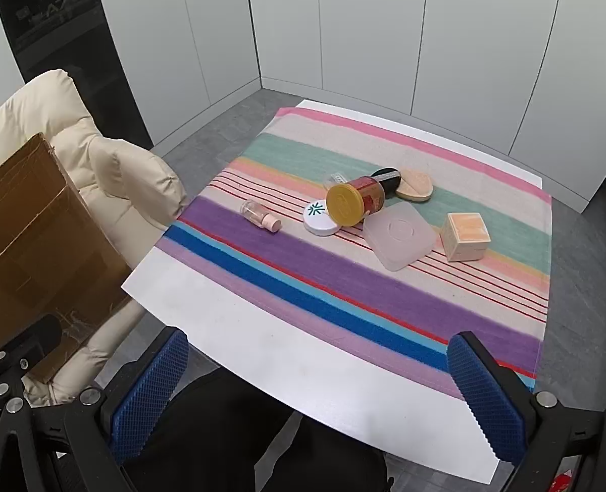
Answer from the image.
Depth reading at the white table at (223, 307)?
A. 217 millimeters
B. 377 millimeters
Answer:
B
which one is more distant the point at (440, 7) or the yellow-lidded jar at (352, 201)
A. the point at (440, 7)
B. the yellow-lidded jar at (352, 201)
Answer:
A
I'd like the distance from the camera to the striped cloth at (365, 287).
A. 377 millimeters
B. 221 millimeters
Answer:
A
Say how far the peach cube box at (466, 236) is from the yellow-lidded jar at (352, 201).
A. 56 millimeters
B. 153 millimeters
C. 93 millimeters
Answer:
B
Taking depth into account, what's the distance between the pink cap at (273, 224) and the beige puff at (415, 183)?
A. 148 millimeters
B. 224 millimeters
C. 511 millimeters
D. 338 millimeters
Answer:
B
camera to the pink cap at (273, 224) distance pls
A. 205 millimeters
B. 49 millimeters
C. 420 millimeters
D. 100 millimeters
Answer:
C
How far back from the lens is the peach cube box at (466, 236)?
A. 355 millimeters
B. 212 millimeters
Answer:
A
